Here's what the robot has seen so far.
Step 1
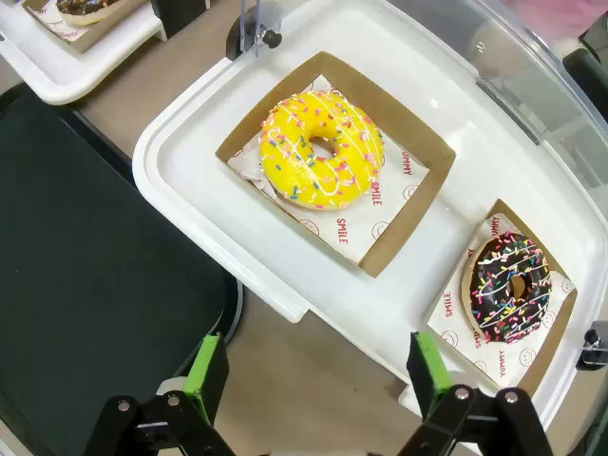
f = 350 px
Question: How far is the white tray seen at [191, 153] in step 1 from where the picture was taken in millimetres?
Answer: About 240 millimetres from the camera.

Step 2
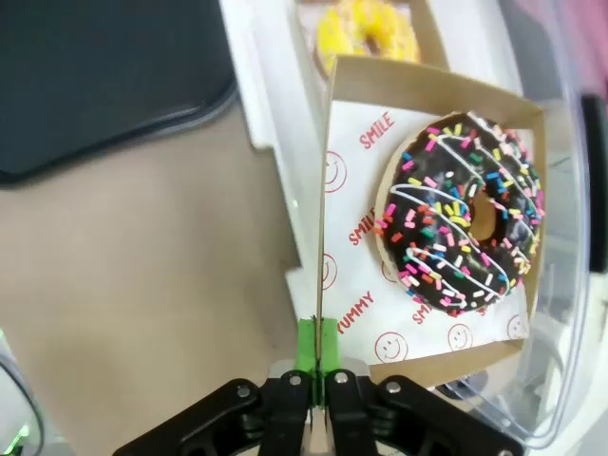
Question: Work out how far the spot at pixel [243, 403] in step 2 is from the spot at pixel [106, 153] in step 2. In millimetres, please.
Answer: Around 239 millimetres.

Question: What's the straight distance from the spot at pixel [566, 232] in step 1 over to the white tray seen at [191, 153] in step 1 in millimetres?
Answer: 319 millimetres or so.

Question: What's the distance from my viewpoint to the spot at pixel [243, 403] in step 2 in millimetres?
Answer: Looks like 89 millimetres.

